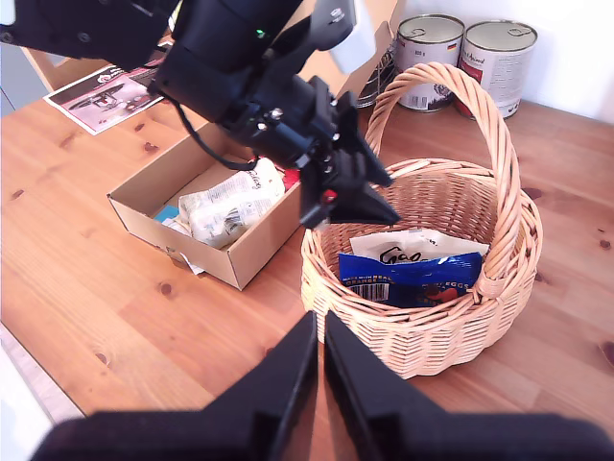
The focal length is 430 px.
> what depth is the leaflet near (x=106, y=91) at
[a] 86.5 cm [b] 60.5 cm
[a] 86.5 cm
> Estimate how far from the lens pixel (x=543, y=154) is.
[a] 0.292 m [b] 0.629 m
[b] 0.629 m
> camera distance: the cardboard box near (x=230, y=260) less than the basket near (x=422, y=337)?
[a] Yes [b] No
[b] No
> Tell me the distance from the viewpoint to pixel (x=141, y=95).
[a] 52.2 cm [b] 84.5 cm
[b] 84.5 cm
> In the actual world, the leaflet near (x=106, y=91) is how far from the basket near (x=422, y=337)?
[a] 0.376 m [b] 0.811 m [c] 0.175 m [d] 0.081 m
[b] 0.811 m
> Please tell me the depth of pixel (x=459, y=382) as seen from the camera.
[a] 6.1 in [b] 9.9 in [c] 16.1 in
[c] 16.1 in
